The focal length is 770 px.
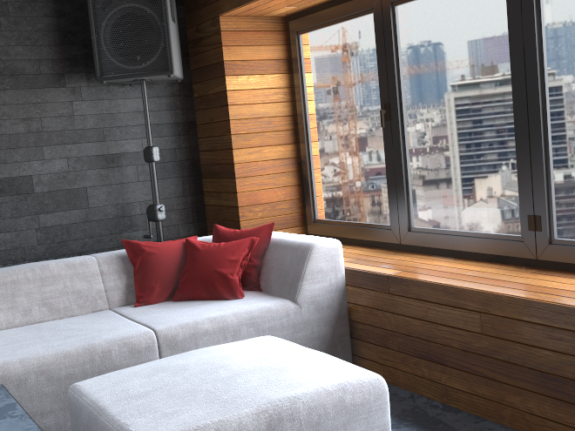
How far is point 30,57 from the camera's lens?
182 inches

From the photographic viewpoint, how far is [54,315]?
147 inches

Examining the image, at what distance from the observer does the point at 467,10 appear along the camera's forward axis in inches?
138

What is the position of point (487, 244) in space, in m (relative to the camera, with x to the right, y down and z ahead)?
(0.94, 0.13, 3.57)

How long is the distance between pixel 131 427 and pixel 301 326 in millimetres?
1570

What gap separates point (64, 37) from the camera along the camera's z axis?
185 inches

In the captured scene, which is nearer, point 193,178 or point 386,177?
point 386,177

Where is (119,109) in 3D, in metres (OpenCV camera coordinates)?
(-1.04, -0.66, 4.89)

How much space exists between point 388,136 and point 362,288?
89 cm

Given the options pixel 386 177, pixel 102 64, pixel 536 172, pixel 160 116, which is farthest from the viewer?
pixel 160 116

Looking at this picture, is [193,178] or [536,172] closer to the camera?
[536,172]

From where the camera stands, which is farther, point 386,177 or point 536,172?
point 386,177

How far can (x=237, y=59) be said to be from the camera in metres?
4.72

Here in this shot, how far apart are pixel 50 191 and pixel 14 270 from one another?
1028mm

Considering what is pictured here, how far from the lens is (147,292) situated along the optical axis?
3.86m

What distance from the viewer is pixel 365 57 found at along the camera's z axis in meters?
4.24

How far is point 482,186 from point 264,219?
167 centimetres

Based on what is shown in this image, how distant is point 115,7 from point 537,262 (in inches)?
107

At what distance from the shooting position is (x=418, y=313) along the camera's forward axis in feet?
11.0

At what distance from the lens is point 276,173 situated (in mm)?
4898

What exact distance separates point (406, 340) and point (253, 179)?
5.67 ft

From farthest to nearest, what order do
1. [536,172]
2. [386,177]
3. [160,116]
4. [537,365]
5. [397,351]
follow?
[160,116]
[386,177]
[397,351]
[536,172]
[537,365]

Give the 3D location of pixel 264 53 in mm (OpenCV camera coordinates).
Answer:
(-142, -1007, 4816)
